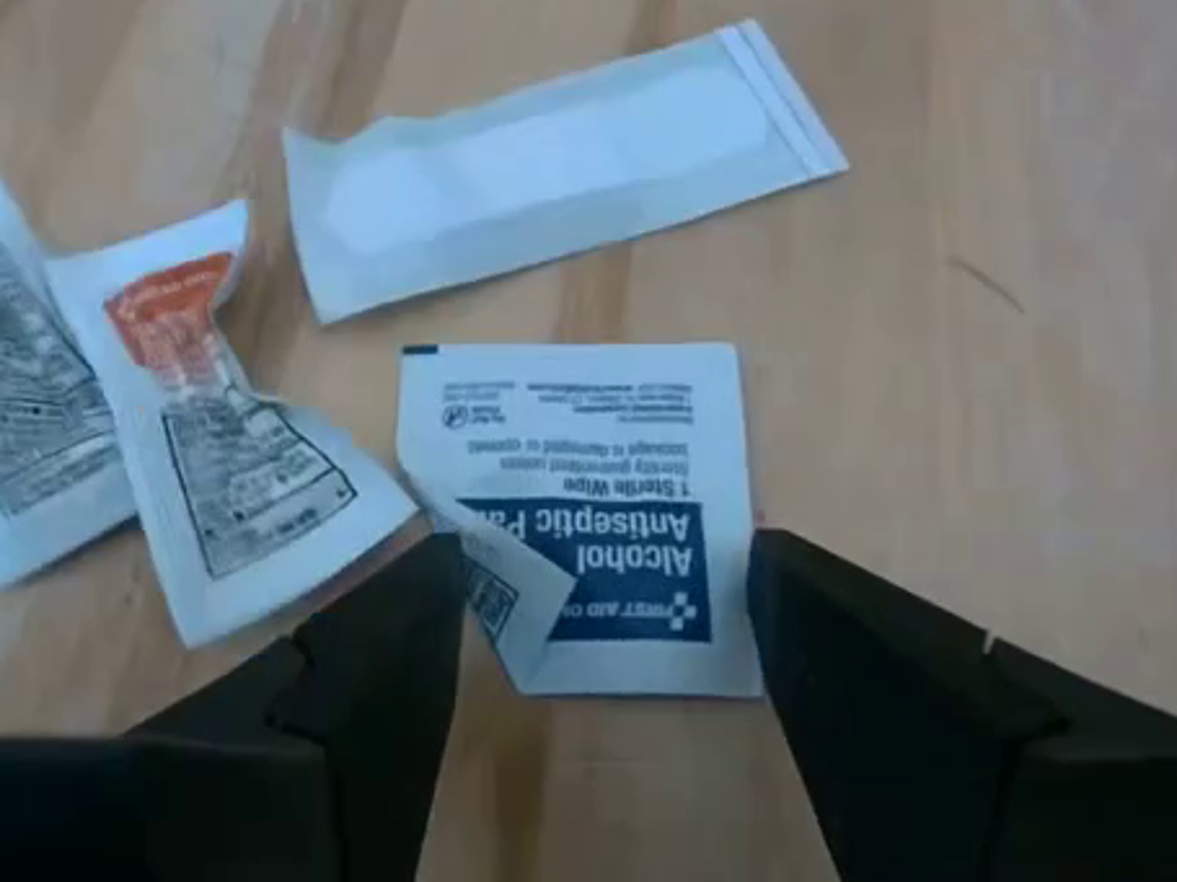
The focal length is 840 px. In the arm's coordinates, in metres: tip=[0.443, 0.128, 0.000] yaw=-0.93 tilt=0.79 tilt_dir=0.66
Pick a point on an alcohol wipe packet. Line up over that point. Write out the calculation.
Alcohol wipe packet: pixel (580, 510)
Spot straight below the gripper: (603, 565)
Gap right in the image ≈ -0.003 m
Gap up in the image ≈ 0.008 m
Image right, in the arm's axes = (cos(yaw), sin(yaw)) = (cos(-0.93), sin(-0.93)) = (0.598, -0.802)
Image up, in the arm's axes = (-sin(yaw), cos(yaw)) = (0.802, 0.598)
Move = gap right · image right + gap up · image up = -0.003 · (0.598, -0.802) + 0.008 · (0.802, 0.598) = (0.005, 0.007) m
Target = tip + move = (0.443, 0.128) + (0.005, 0.007) = (0.448, 0.135) m
Distance to move = √(0.005² + 0.007²) = 0.009 m
Lined up before the move (within 0.02 m)? 0.009 < 0.02, so yes
